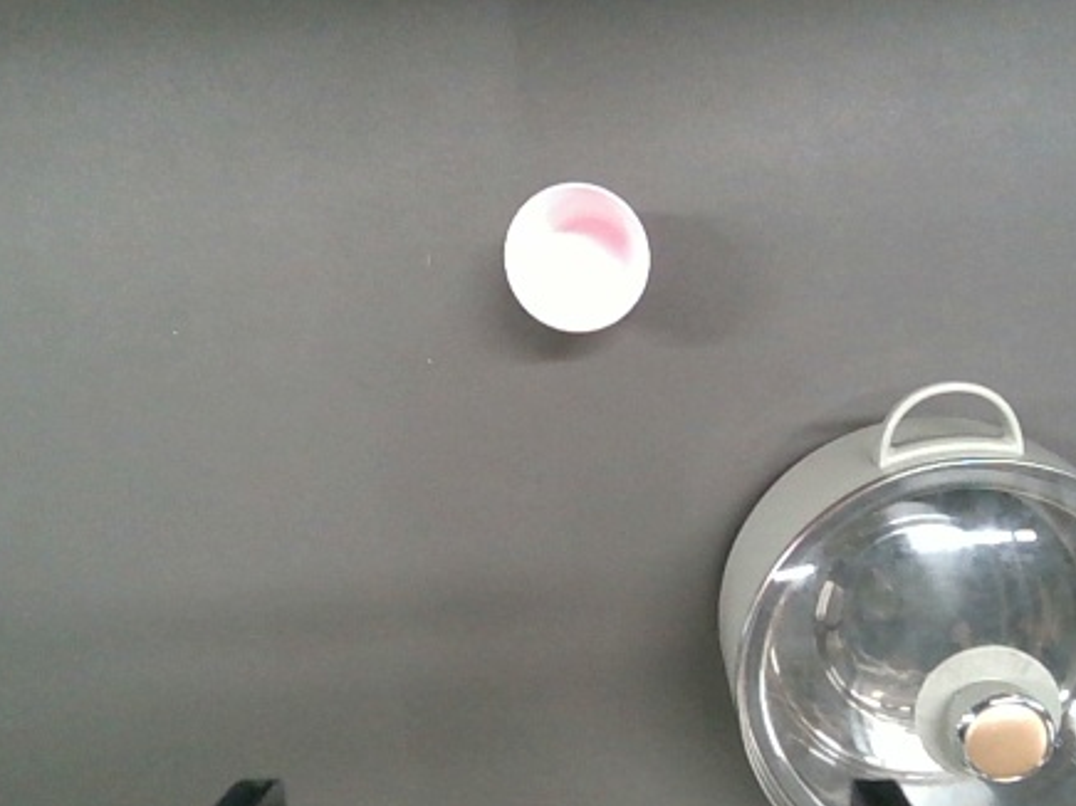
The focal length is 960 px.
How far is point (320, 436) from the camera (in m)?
0.611
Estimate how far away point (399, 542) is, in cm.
62.2
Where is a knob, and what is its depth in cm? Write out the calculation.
Location: (1007, 742)
Endpoints: (960, 740), (1052, 740)
Span in pixels = 1052 - 960 = 92 px
Real span: about 4.2 cm
Depth = focal length * real span / span in pixels = 960 * 4.2 / 92 = 43.8 cm
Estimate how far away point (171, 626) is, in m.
0.642
